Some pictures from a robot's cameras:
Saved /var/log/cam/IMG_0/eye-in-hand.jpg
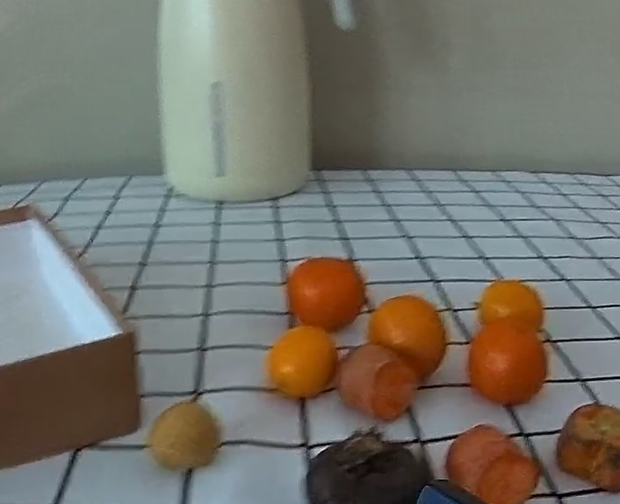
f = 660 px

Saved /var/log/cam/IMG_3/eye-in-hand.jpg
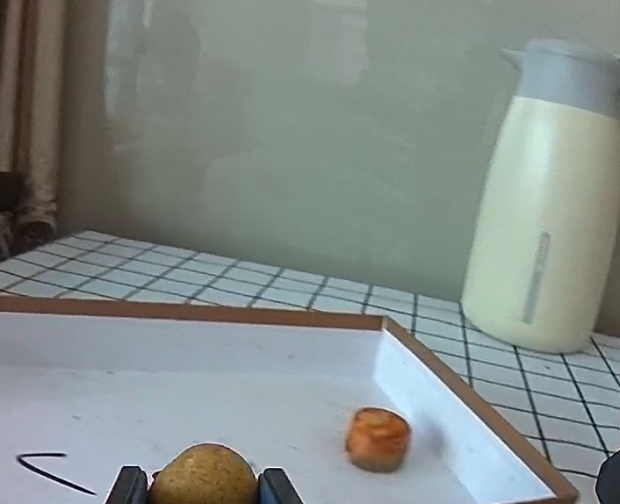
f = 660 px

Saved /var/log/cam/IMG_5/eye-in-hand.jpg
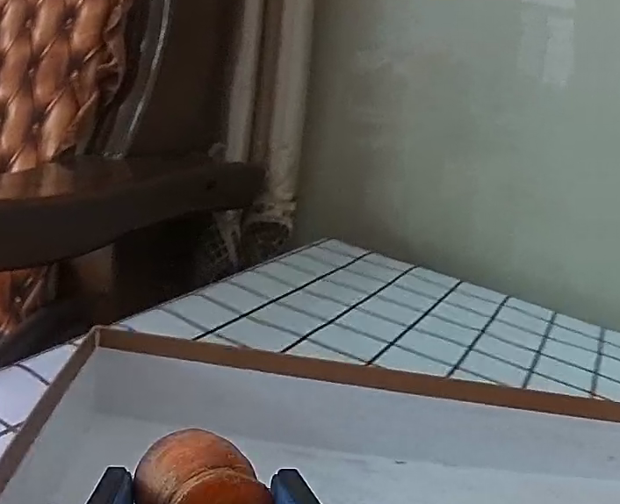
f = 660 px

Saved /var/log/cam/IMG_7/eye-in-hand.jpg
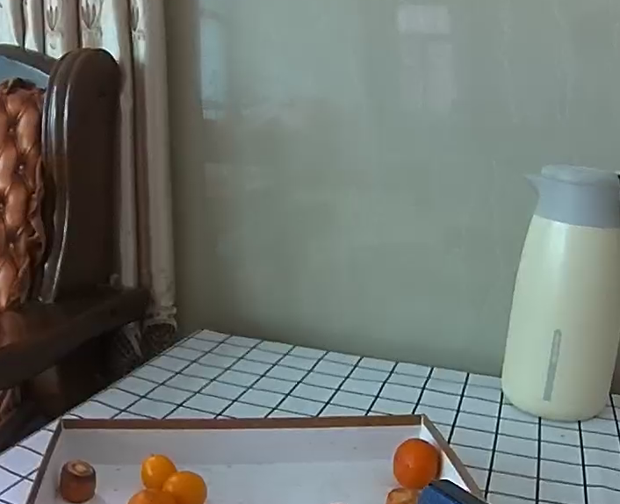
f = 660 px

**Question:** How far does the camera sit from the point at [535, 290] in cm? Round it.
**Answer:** About 68 centimeters

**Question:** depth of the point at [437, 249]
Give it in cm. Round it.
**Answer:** About 83 centimeters

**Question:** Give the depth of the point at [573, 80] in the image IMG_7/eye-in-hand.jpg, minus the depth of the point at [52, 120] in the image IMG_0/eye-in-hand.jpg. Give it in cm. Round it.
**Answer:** 10 centimeters

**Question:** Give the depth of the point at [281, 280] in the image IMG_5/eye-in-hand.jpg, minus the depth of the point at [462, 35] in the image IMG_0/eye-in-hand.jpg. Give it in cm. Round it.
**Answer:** -14 centimeters

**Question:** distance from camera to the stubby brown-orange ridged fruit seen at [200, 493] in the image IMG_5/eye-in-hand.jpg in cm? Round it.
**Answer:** About 13 centimeters

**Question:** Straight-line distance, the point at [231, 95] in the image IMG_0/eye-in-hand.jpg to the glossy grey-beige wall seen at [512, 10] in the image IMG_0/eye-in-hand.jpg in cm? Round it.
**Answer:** About 34 centimeters

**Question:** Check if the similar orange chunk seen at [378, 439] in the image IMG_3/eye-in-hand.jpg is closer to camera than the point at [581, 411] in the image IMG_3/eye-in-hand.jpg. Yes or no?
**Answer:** Yes

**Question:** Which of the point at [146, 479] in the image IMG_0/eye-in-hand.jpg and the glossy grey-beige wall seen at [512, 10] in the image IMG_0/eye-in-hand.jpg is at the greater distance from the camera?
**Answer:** The glossy grey-beige wall seen at [512, 10] in the image IMG_0/eye-in-hand.jpg

